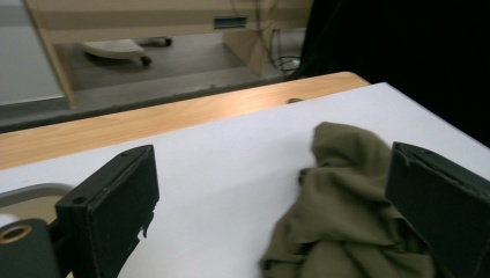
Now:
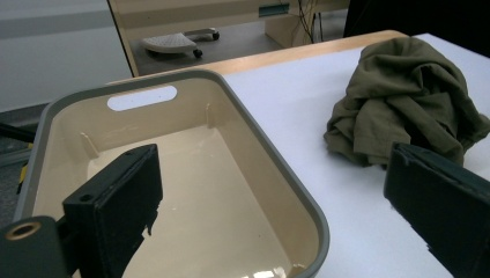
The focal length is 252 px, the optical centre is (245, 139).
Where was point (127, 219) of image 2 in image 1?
on the gripper
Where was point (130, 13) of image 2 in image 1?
[54, 12]
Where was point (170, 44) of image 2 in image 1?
[113, 48]
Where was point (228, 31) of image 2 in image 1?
[182, 38]
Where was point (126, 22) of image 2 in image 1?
[49, 22]
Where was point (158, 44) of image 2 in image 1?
[99, 47]
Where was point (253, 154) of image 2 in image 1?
out of view
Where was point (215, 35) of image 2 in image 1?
[167, 40]
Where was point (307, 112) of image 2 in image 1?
[242, 212]
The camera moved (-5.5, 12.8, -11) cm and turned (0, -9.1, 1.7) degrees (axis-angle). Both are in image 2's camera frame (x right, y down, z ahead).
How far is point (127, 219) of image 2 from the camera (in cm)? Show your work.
Match in image 1: it moves with the camera, so can't triangulate
Depth ≈ 7.0 cm
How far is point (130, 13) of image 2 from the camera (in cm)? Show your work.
Match in image 1: (54, 12)
Lens distortion: small
Corrected for the turn = (54, 12) rotated by (0, 9.1, -1.7) degrees = (107, 29)
Disparity in x = 107 − 130 = -23 px
Pixels from centre = 107 − 245 = -138 px
Depth = (focal length × move right − pixels from centre × move ahead) ÷ disparity = (252 × (-5.5) − (-138) × (-11)) ÷ (-23) = (-1386 − 1518) ÷ (-23) = -2904 ÷ (-23) = 126.3 cm
